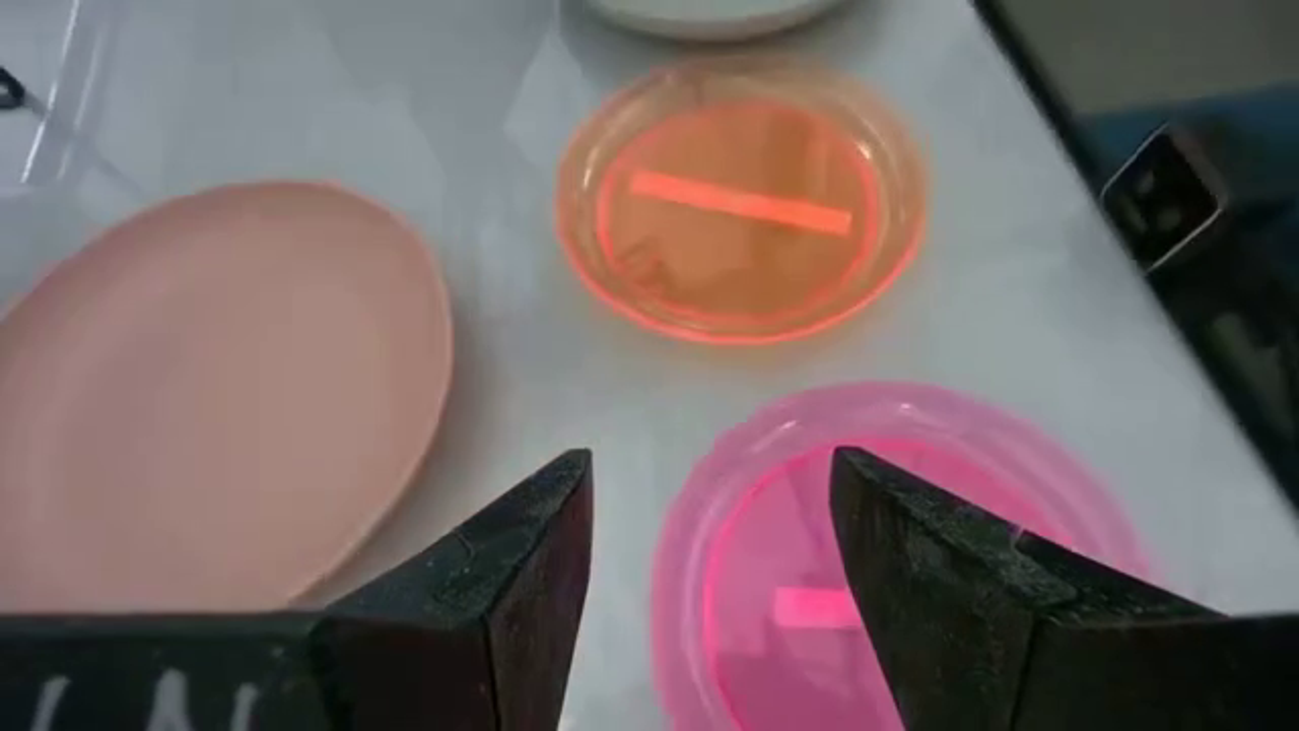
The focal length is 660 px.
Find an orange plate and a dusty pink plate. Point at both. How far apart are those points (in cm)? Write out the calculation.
Orange plate: pixel (741, 185), depth ≈ 30.1 cm
Dusty pink plate: pixel (228, 346), depth ≈ 28.3 cm
Difference across the image ≈ 23.7 cm
Depth difference = 30.1 − 28.3 = 1.8 cm
Total distance = √(difference across the image² + depth difference²) = √(23.7² + 1.8²) = 23.8 cm
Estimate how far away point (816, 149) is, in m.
0.306
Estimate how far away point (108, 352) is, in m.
0.285
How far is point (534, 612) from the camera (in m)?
0.073
